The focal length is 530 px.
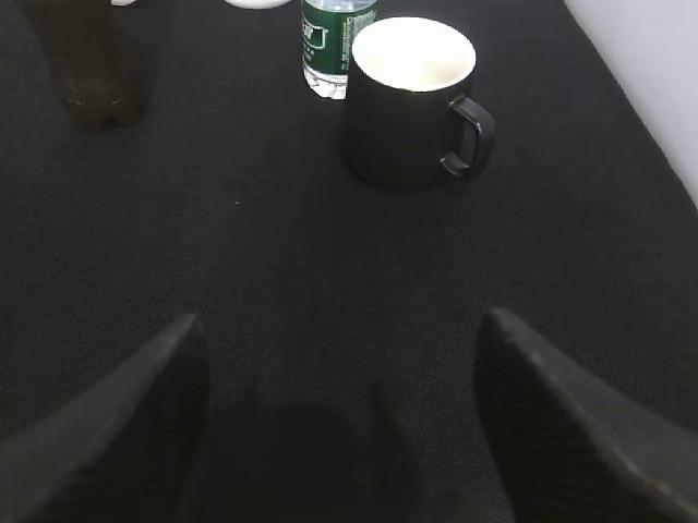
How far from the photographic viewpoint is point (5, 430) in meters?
0.27

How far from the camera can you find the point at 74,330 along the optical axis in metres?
0.30

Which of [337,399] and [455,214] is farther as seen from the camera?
[455,214]

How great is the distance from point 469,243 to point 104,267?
23.0 cm

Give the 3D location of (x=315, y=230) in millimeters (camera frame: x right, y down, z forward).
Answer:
(-24, -7, 353)

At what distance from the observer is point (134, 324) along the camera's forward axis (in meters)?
0.30

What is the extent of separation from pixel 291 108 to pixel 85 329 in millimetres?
226

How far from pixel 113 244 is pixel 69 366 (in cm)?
8.2

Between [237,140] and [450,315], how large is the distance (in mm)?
208

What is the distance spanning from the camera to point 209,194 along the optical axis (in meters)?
0.37

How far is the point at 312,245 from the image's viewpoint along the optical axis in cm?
34.4

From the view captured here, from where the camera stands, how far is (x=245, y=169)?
0.39 metres

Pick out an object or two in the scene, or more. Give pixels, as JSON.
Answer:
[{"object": "tall clear cola bottle", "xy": [88, 65]}]

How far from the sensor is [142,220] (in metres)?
0.35

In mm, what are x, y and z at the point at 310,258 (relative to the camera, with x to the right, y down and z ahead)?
(-26, 11, 338)

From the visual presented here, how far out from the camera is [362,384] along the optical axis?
0.29m

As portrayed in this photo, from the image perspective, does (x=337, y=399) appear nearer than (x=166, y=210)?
Yes
